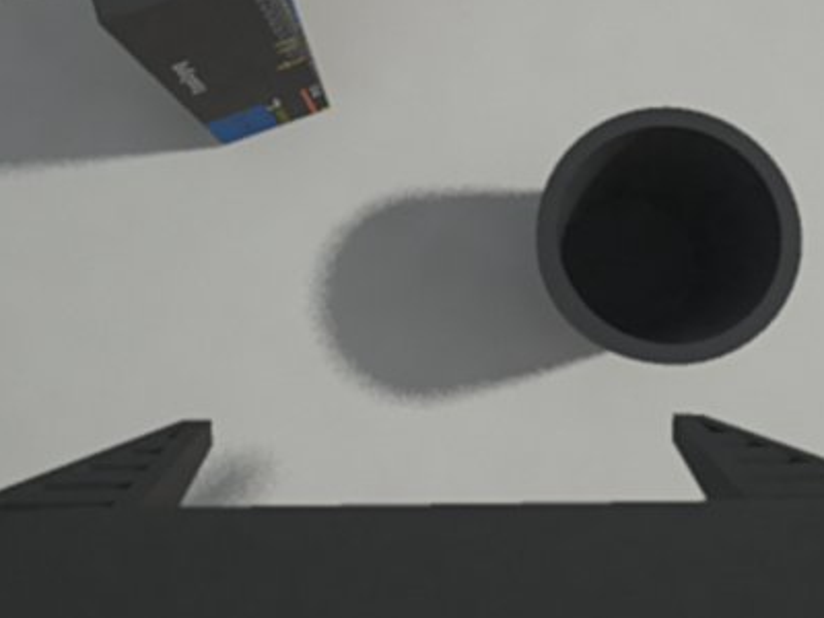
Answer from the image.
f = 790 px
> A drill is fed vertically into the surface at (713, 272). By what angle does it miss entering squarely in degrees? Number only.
80
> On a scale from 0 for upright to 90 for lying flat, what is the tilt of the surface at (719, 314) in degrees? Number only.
7
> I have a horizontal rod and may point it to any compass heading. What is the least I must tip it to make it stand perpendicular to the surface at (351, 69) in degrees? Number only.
90
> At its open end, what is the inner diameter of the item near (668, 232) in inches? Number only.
1.9
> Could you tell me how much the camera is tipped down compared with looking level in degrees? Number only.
83
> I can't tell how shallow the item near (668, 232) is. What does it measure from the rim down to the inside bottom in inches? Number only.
1.7
